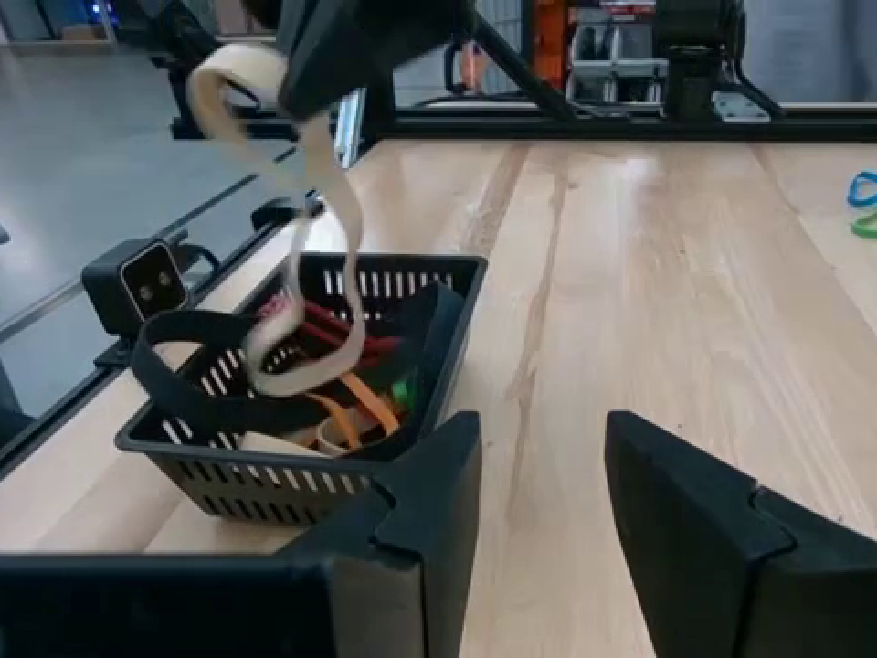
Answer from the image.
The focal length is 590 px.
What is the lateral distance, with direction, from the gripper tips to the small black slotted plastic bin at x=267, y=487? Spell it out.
nine centimetres to the left
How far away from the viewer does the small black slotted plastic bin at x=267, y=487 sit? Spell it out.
twenty-one centimetres
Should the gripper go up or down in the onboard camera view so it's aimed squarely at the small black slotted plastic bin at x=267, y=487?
down
